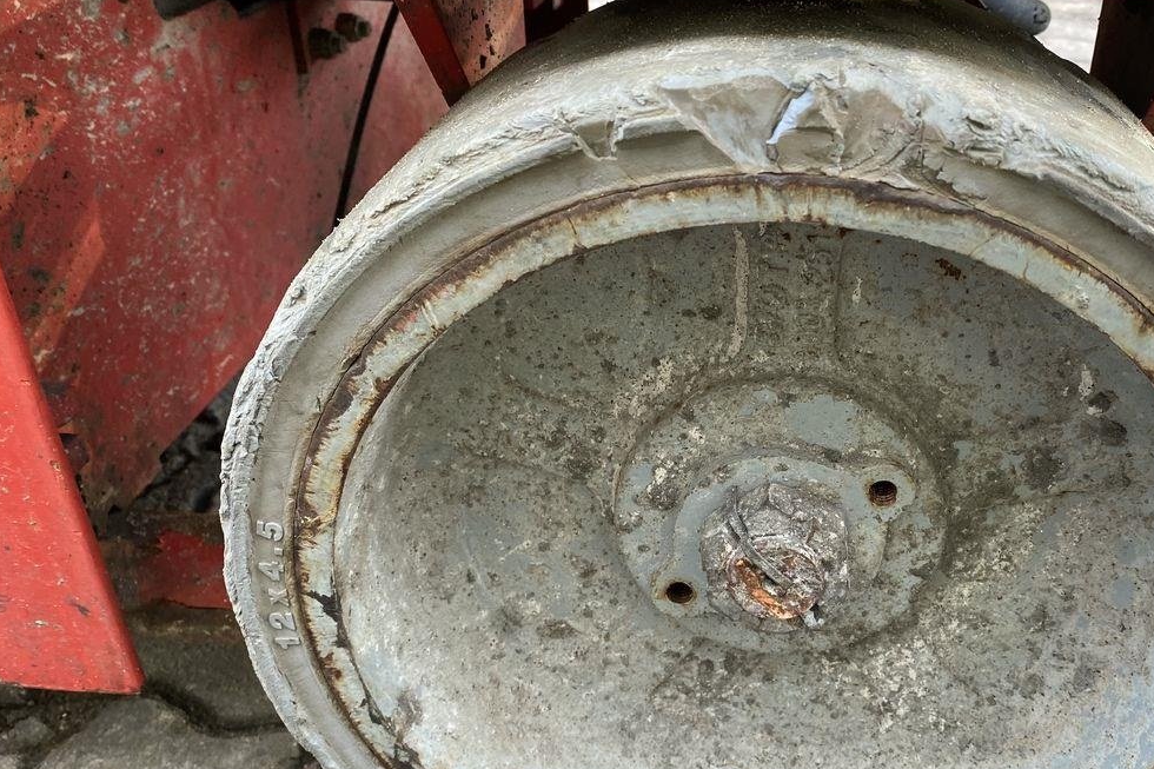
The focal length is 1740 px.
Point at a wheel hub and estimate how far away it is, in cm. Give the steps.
Location: (777, 514)
Edges: (615, 504), (943, 528)
Size in the image = √((943 − 615)² + (528 − 504)²) = 329 px
Real size ≈ 9.9 cm
Depth = focal length × real size ÷ size in the image = 1740 × 9.9 ÷ 329 = 52.4 cm
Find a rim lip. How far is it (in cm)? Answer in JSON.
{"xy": [777, 204], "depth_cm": 42.4}
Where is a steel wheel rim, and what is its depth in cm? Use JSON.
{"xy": [949, 237], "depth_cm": 42.5}
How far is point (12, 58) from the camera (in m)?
0.50
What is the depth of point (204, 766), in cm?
63.1
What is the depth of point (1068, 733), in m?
0.52
